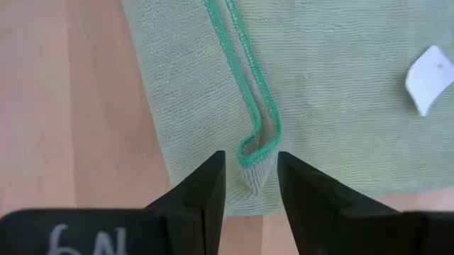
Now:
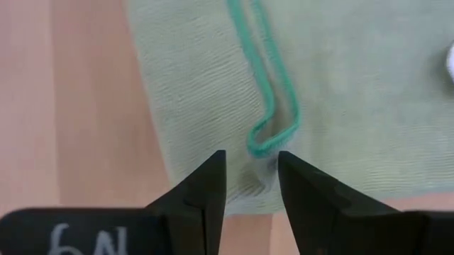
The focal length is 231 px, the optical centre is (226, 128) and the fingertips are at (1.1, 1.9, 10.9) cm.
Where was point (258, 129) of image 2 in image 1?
[247, 143]
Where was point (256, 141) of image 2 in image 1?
[244, 154]
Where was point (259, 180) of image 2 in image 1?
[248, 186]
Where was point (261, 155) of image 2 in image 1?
[248, 165]
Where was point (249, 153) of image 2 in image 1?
[239, 164]
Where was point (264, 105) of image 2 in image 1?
[252, 123]
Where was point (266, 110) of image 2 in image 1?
[253, 127]
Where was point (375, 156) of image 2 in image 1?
[349, 163]
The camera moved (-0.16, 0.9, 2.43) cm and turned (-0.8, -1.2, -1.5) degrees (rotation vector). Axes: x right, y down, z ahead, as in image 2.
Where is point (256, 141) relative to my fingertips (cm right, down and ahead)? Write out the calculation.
In image 1: (244, 154)
Lens distortion: small
With the camera's turn undone = (244, 154) rotated by (0.8, 1.2, 1.5) degrees = (248, 151)
Parallax in y = 151 - 141 = 10 px
Pixels from centre = 151 - 128 = 23 px
Depth = (focal length · move down - pixels from centre · move ahead) / parallax = (231 · 0.9 - 23 · 2.43) / 10 = (207.9 - 55.89) / 10 = 152.01 / 10 = 15.2 cm
Right of the camera = (x - centre x) · depth / focal length = (256 - 226) · 15.2 / 231 = 2.0 cm
Down from the camera = (y - centre y) · depth / focal length = (141 - 128) · 15.2 / 231 = 0.9 cm
From the fingertips = (right, down, depth) - fingertips = (2.0, 0.9, 15.2) - (1.1, 1.9, 10.9) = (0.9, -1.0, 4.3) cm
If I closed now, would that point be between the fingertips? no
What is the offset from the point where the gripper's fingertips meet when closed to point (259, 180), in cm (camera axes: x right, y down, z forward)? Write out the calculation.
In image 1: (248, 186)
Lens distortion: small
With the camera's turn undone = (248, 186) rotated by (0.8, 1.2, 1.5) degrees = (251, 183)
Parallax in x = 251 - 259 = -8 px, too small to triangulate
Estimated depth ≈ 14.2 cm
Right of the camera = (x - centre x) · depth / focal length = (259 - 226) · 14.2 / 231 = 2.0 cm
Down from the camera = (y - centre y) · depth / focal length = (180 - 128) · 14.2 / 231 = 3.2 cm
From the fingertips = (right, down, depth) - fingertips = (2.0, 3.2, 14.2) - (1.1, 1.9, 10.9) = (0.9, 1.3, 3.3) cm
If I closed now, would that point be between the fingertips? no
